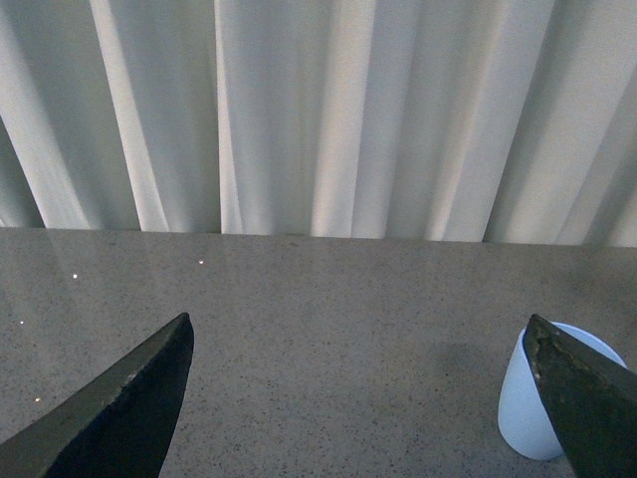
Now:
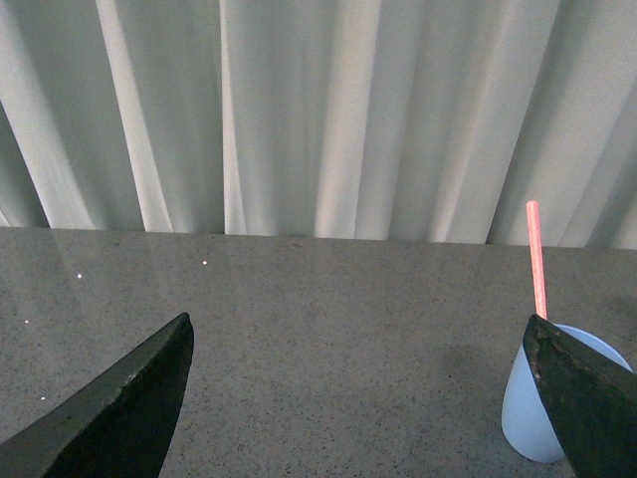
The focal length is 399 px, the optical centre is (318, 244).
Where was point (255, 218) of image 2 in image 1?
[251, 217]
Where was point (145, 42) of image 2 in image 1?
[140, 41]
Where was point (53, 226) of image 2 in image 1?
[48, 226]
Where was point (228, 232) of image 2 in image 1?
[224, 231]
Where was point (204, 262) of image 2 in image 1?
[200, 261]
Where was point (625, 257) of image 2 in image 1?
[622, 254]
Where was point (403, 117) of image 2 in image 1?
[399, 115]
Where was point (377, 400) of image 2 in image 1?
[374, 399]
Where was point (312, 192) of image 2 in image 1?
[308, 191]
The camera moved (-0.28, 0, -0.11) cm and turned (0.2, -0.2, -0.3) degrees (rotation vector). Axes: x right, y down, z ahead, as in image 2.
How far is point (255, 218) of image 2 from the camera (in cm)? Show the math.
In image 1: (251, 217)
Lens distortion: small
Without the rotation = (251, 217) rotated by (-0.2, 0.2, 0.3) degrees = (253, 218)
Disparity in x = 253 − 255 = -2 px, too small to triangulate
Depth by eye ≈ 63.4 cm
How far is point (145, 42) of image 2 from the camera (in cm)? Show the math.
In image 1: (140, 41)
Lens distortion: small
Without the rotation = (140, 41) rotated by (-0.2, 0.2, 0.3) degrees = (143, 42)
Disparity in x = 143 − 145 = -2 px, too small to triangulate
Depth by eye ≈ 48.5 cm
